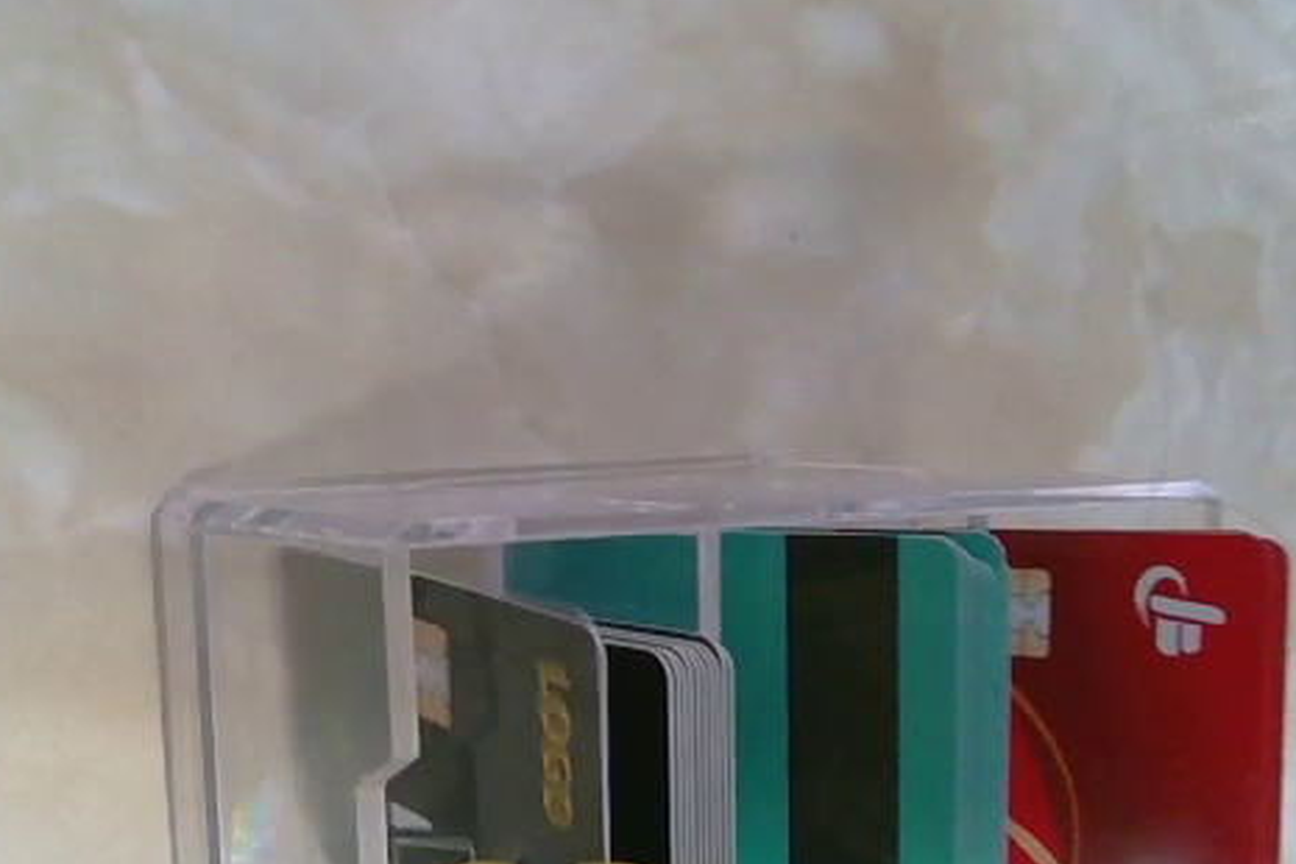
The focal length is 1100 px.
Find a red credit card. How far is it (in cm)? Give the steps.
Pixel: (1146, 631)
Edge pixels: (1013, 845), (1277, 845)
Size in pixels = 1277 − 1013 = 264 px
Real size ≈ 3.0 cm
Depth = focal length × real size ÷ size in pixels = 1100 × 3.0 ÷ 264 = 12.5 cm
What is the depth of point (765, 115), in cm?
17.7
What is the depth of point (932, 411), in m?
0.196
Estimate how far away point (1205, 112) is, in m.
0.222
